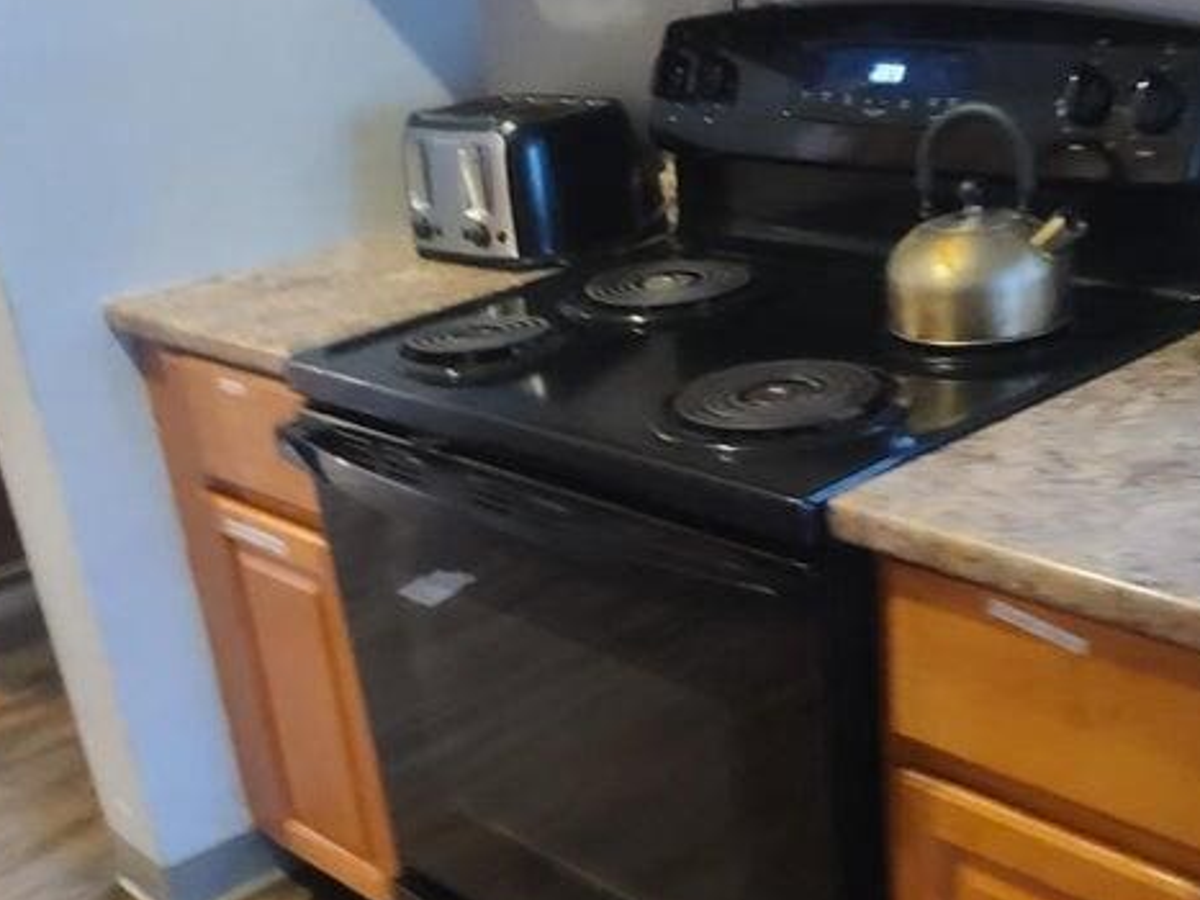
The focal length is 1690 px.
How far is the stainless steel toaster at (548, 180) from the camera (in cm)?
207.6
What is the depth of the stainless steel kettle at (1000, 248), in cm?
156.3
